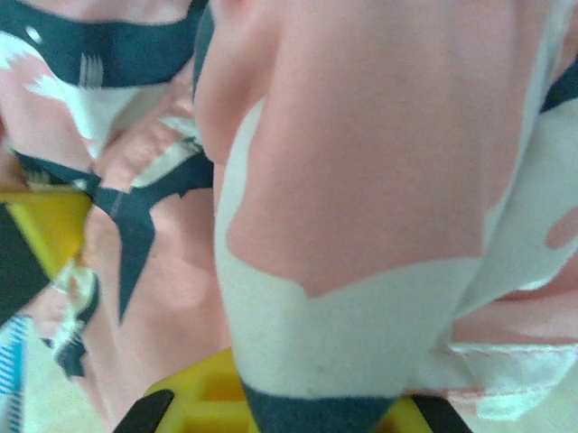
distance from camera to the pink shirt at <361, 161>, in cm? It's about 6.2 centimetres away.
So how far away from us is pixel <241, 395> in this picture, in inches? Roughly 2.9 inches from the viewpoint.
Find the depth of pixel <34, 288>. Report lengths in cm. Looks like 14.1 centimetres.
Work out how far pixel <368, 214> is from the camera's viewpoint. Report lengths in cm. I'd say 6.2 centimetres.
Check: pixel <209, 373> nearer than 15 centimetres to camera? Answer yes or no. yes
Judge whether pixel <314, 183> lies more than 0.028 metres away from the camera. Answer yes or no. yes
